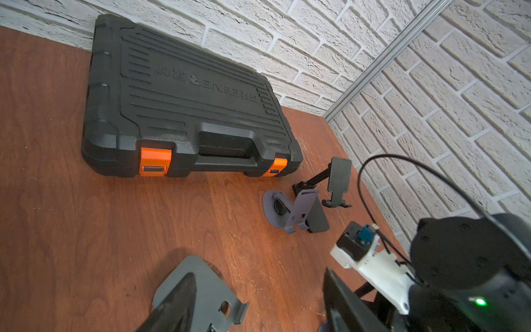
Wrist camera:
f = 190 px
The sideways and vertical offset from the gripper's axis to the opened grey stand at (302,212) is 7.8 cm to the right and 14.0 cm down.
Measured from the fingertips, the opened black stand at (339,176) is 33.5 cm away.
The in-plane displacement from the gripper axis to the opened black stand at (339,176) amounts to 16.2 cm to the right and 9.6 cm down.
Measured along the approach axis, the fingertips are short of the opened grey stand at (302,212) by 22.3 cm.
